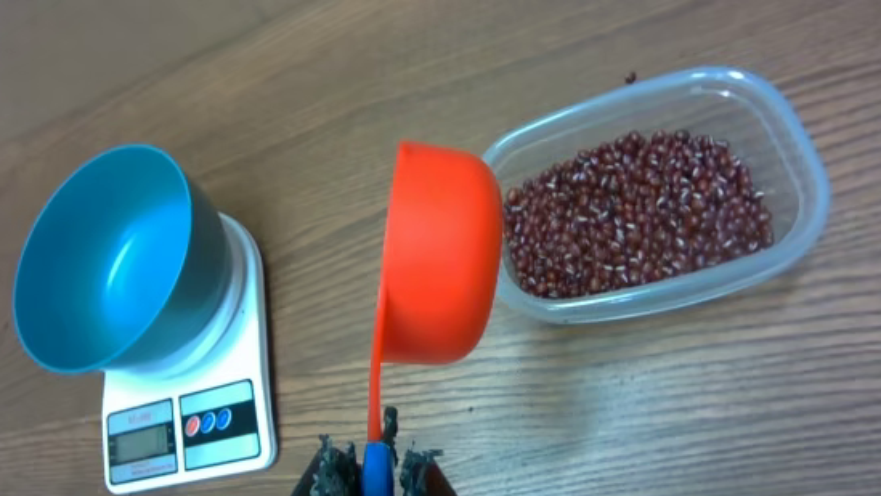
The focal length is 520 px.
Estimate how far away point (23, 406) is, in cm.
49.3
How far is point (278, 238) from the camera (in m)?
0.438
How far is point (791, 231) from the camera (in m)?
0.234
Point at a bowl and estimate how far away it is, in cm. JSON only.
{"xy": [124, 273], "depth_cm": 43.3}
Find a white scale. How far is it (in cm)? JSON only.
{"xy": [188, 424], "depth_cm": 38.9}
